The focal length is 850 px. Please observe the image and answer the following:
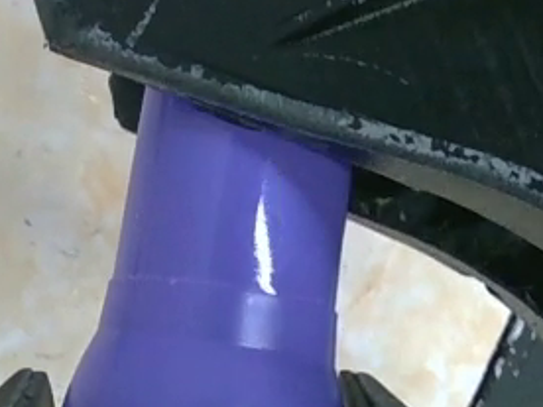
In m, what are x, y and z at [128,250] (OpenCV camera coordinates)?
(-0.021, 0.007, 0.124)

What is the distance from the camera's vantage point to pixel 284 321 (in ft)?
0.391

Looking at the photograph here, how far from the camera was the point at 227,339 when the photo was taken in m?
0.116

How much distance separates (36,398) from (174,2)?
6.1cm

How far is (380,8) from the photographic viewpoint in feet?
0.383

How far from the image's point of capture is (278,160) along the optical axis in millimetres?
122

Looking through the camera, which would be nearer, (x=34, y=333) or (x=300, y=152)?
(x=300, y=152)

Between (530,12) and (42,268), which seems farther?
(42,268)

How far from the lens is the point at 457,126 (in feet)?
0.370

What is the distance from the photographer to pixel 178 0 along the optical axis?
0.122 m

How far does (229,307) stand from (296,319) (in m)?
0.010

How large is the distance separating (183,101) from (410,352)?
0.250 meters

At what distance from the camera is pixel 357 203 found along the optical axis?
5.77 inches

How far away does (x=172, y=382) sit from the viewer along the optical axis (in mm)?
113

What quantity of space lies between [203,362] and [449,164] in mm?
41

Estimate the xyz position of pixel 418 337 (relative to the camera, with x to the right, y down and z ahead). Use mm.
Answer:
(59, 55, 353)

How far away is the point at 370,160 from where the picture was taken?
0.394 ft

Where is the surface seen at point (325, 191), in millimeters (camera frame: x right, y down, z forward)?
(7, -2, 126)

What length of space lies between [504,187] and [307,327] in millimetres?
33

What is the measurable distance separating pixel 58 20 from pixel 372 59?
0.151 ft
